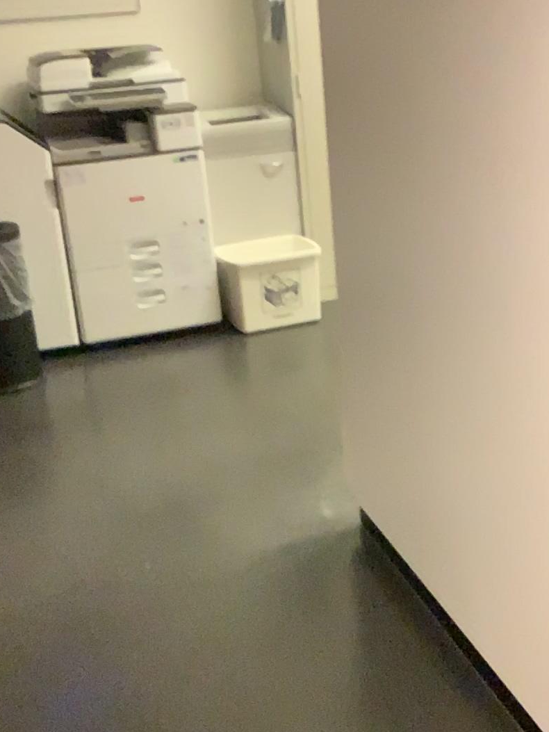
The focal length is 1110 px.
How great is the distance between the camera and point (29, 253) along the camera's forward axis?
14.5 ft

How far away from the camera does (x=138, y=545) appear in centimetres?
301

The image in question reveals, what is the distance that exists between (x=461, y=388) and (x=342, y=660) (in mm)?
713

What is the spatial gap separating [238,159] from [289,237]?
399 mm

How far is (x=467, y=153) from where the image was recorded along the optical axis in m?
1.91

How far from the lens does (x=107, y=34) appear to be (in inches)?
193

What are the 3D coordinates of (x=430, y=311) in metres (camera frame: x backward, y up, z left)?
(-2.19, 0.11, -0.31)

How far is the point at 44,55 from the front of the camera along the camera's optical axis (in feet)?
15.9

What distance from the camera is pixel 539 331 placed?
176cm

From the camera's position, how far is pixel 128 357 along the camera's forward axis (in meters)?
4.50

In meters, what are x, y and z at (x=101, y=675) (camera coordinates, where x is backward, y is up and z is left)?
(-2.45, -0.68, 0.37)

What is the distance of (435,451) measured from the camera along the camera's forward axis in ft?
7.53

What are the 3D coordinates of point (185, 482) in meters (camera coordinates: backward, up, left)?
(-3.36, -0.35, 0.27)

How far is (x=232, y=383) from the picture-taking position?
4.14 meters
